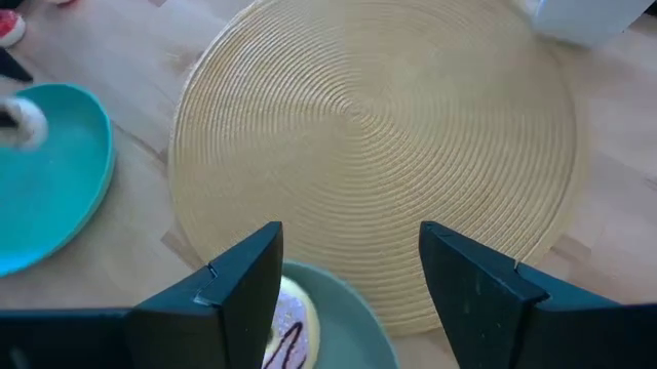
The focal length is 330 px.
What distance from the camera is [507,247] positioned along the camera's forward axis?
0.787 feet

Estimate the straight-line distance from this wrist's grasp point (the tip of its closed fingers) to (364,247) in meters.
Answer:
0.153

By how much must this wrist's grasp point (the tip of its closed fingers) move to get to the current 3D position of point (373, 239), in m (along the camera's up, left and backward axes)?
(-0.024, -0.025, -0.150)

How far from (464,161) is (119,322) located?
0.268m

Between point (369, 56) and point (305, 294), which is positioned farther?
point (369, 56)

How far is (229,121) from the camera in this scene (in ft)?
1.043

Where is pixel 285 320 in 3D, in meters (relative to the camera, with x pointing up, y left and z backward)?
(-0.091, 0.028, -0.225)

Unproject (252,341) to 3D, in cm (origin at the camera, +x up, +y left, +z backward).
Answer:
(-3.5, 1.7, -7.4)

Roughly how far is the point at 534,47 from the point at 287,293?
11.31 inches

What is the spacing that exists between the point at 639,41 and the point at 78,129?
522 millimetres

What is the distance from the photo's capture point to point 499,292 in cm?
6.7

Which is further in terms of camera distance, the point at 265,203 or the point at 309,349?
the point at 265,203

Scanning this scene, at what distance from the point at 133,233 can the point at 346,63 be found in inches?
9.80

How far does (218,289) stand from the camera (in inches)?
2.50

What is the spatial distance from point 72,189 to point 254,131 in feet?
0.619

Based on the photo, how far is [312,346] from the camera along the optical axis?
0.219 metres

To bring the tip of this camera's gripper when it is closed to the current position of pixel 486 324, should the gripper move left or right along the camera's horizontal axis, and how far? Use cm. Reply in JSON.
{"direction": "right", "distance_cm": 2.4}

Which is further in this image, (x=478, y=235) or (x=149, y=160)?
(x=149, y=160)

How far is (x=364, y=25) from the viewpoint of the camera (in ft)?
1.070

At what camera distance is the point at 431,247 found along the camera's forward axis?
97mm

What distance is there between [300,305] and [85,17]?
439mm

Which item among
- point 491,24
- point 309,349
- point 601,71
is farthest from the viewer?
point 491,24

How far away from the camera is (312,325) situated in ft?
0.735

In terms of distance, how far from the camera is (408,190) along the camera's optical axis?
266 millimetres

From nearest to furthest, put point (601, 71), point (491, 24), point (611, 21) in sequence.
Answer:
point (611, 21) < point (601, 71) < point (491, 24)

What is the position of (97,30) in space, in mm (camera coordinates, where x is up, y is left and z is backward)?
(185, 275, -397)

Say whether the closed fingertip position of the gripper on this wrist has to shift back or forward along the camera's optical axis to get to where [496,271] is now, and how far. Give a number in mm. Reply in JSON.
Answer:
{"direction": "back", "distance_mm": 38}
